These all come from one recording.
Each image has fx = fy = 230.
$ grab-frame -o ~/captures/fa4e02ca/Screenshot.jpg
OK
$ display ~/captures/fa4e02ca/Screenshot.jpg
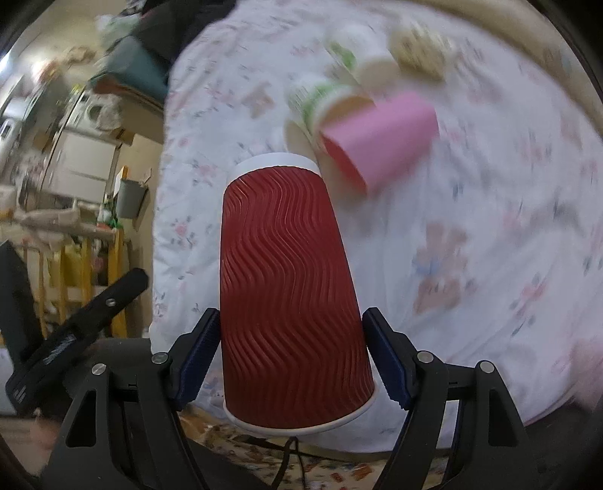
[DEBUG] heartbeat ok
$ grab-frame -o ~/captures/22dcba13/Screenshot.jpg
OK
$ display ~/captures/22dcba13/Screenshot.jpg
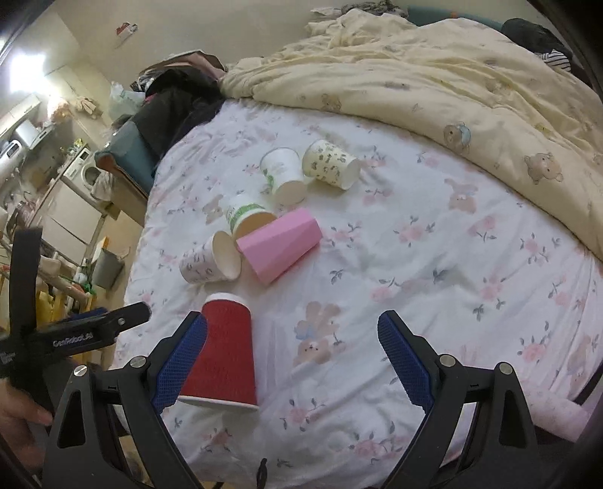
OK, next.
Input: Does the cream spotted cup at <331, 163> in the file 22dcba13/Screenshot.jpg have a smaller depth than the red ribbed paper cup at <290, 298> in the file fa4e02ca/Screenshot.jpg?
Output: No.
